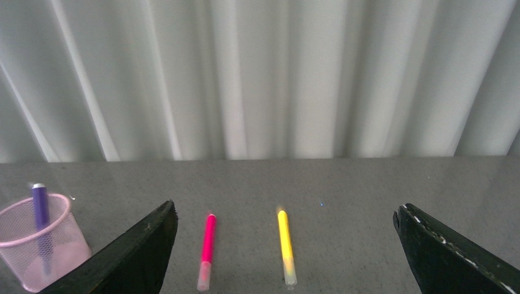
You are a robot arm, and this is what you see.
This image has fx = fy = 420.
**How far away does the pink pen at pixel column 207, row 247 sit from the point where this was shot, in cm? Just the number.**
49.0

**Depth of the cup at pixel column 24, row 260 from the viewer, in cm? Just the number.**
40.0

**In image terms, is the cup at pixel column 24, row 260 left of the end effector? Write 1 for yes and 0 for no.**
1

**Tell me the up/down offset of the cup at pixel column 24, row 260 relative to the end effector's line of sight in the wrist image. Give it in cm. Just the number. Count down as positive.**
+22.4

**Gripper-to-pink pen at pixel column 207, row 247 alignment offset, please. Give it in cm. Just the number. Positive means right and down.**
-7.2, +27.7

